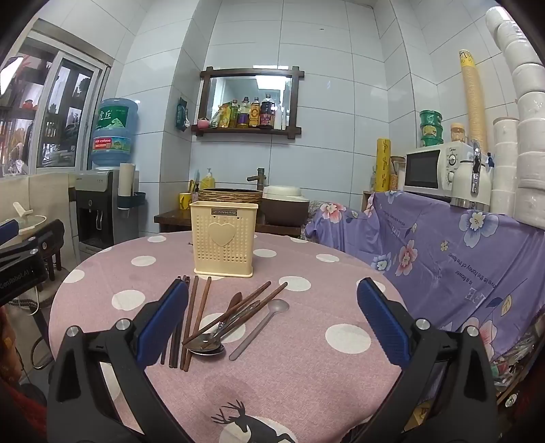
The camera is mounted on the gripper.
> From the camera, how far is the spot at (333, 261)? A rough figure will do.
57 cm.
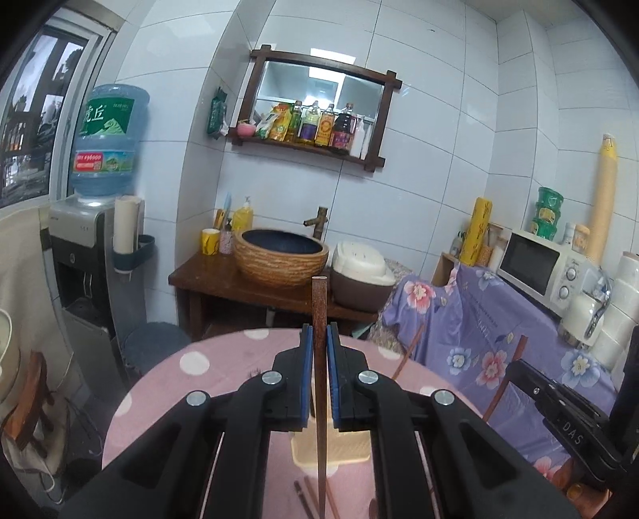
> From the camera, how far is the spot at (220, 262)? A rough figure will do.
98 cm.
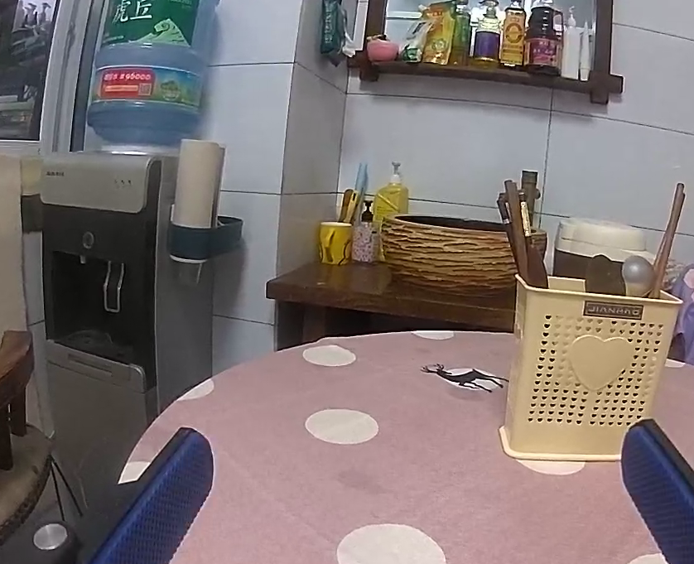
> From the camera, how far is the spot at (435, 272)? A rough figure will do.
103 cm.
